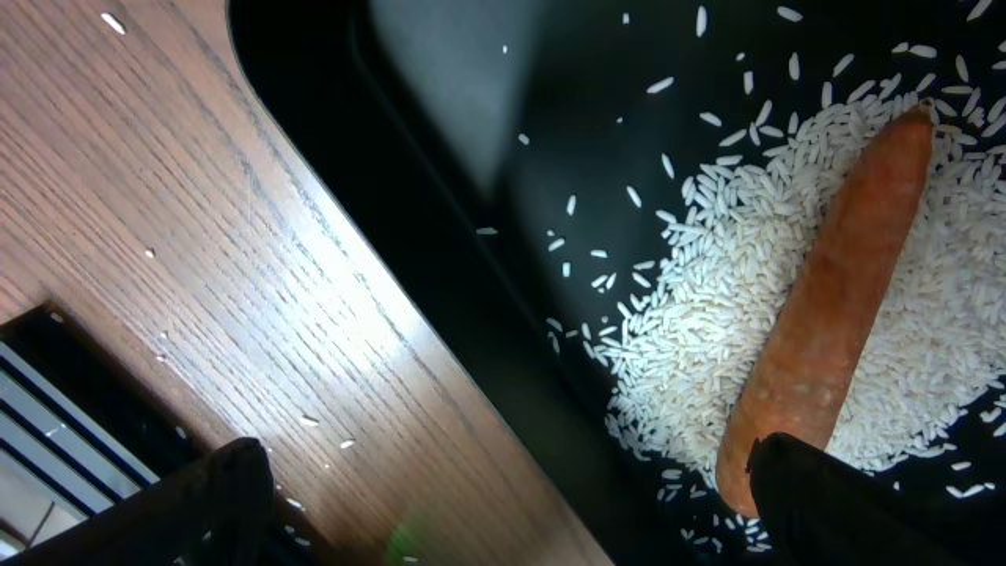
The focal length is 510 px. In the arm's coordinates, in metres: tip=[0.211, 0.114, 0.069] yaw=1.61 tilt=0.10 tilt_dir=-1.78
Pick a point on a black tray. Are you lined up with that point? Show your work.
Black tray: at (396, 93)
Spot straight below the gripper: (528, 288)
Error right in the image: about -0.039 m
Error up in the image: about 0.060 m
Image right, in the arm's axes = (cos(yaw), sin(yaw)) = (cos(1.61), sin(1.61)) = (-0.039, 0.999)
Image up, in the arm's axes = (-sin(yaw), cos(yaw)) = (-0.999, -0.039)
Move = error right * image right + error up * image up = -0.039 * (-0.039, 0.999) + 0.060 * (-0.999, -0.039) = (-0.058, -0.041) m
Goal = tip + move = (0.211, 0.114) + (-0.058, -0.041) = (0.153, 0.073) m
Distance to move = sqrt((-0.058)^2 + (-0.041)^2) = 0.071 m
Lined up (within 0.02 m)? 0.071 >= 0.02, so no
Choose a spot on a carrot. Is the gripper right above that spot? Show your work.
Carrot: at (802, 374)
Spot straight below the gripper: (528, 288)
Error right in the image: about 0.079 m
Error up in the image: about -0.011 m
Image right, in the arm's axes = (cos(yaw), sin(yaw)) = (cos(1.61), sin(1.61)) = (-0.039, 0.999)
Image up, in the arm's axes = (-sin(yaw), cos(yaw)) = (-0.999, -0.039)
Move = error right * image right + error up * image up = 0.079 * (-0.039, 0.999) + (-0.011) * (-0.999, -0.039) = (0.008, 0.079) m
Goal = tip + move = (0.211, 0.114) + (0.008, 0.079) = (0.219, 0.193) m
Distance to move = sqrt(0.008^2 + 0.079^2) = 0.079 m
Lined up (within 0.02 m)? 0.079 >= 0.02, so no
